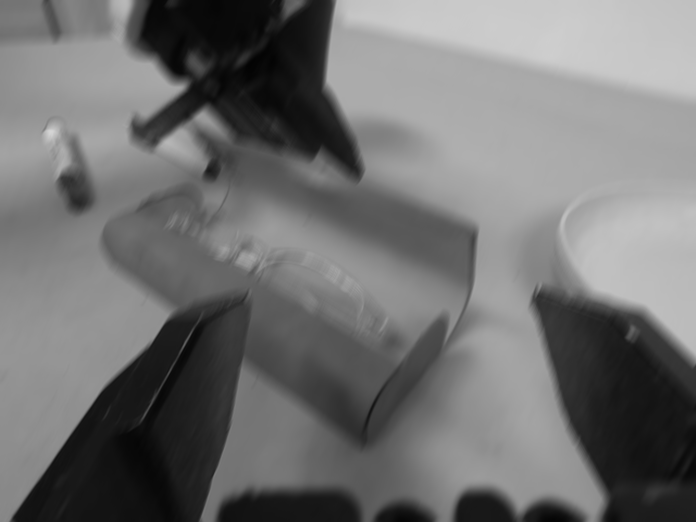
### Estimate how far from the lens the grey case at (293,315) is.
~0.155m

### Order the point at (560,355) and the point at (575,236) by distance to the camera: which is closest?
the point at (560,355)

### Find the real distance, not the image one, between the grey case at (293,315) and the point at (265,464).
~0.050m

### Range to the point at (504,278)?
~0.218m

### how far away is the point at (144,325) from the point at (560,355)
~0.163m

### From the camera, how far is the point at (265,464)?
~0.140m

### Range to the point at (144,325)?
~0.185m

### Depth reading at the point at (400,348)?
~0.174m

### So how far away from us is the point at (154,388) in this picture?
~0.063m

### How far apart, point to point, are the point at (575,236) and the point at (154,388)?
~0.215m

